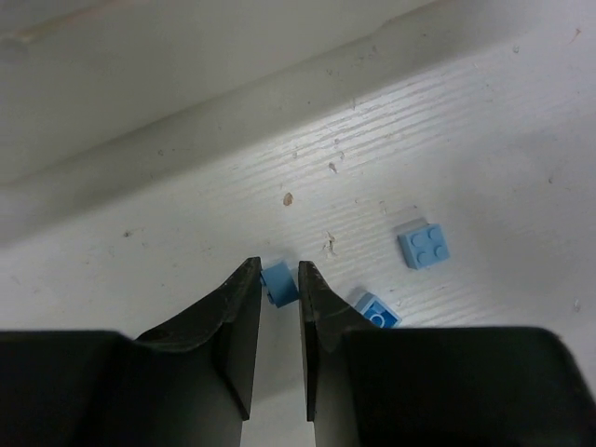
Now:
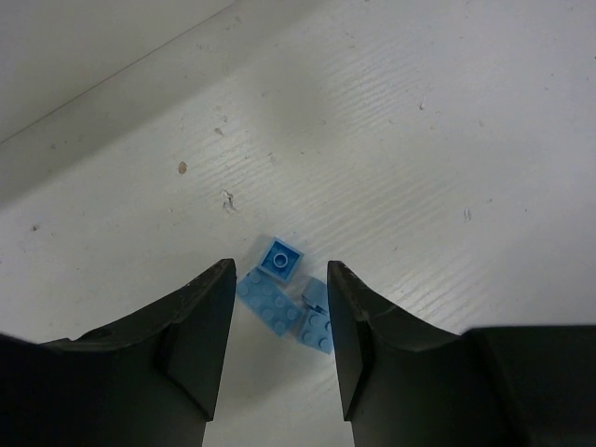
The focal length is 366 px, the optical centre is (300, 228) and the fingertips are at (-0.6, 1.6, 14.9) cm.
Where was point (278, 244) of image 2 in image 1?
[377, 305]
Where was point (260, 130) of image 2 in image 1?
[376, 175]
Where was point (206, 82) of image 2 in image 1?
[328, 111]
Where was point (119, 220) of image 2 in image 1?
[213, 242]
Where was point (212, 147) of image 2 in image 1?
[323, 183]
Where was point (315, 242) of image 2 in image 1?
[411, 306]
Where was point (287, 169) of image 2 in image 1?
[397, 221]
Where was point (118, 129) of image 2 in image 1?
[228, 146]
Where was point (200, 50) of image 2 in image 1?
[329, 76]
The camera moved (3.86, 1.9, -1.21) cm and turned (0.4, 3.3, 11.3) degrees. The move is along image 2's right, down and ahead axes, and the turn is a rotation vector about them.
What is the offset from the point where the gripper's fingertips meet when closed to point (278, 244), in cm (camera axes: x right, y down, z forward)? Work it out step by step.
Match in image 1: (377, 305)
Lens distortion: small
Without the rotation = (377, 305) rotated by (-0.4, -3.3, -11.3) degrees = (369, 292)
Shift in x = 369 - 278 = 91 px
Pixels from centre = 369 - 300 = 69 px
Depth = (focal length * move right - pixels from centre * move ahead) / shift = (366 * 3.86 - 69 * (-1.21)) / 91 = (1412.76 - (-83.49)) / 91 = 1496.25 / 91 = 16.4 cm
Right of the camera = (x - centre x) * depth / focal length = (278 - 300) * 16.4 / 366 = -1.0 cm
Down from the camera = (y - centre y) * depth / focal length = (244 - 228) * 16.4 / 366 = 0.7 cm
From the fingertips = (right, down, depth) - fingertips = (-1.0, 0.7, 16.4) - (-0.6, 1.6, 14.9) = (-0.4, -0.9, 1.5) cm
If I closed now, would that point be between the fingertips? no
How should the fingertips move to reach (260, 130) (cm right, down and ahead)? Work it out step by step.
Match in image 1: (376, 175)
Lens distortion: small
Without the rotation = (376, 175) rotated by (-0.4, -3.3, -11.3) degrees = (343, 166)
Shift in x = 343 - 260 = 83 px
Pixels from centre = 343 - 300 = 43 px
Depth = (focal length * move right - pixels from centre * move ahead) / shift = (366 * 3.86 - 43 * (-1.21)) / 83 = (1412.76 - (-52.03)) / 83 = 1464.79 / 83 = 17.6 cm
Right of the camera = (x - centre x) * depth / focal length = (260 - 300) * 17.6 / 366 = -1.9 cm
Down from the camera = (y - centre y) * depth / focal length = (130 - 228) * 17.6 / 366 = -4.7 cm
From the fingertips = (right, down, depth) - fingertips = (-1.9, -4.7, 17.6) - (-0.6, 1.6, 14.9) = (-1.3, -6.3, 2.7) cm
If I closed now, would that point be between the fingertips? no
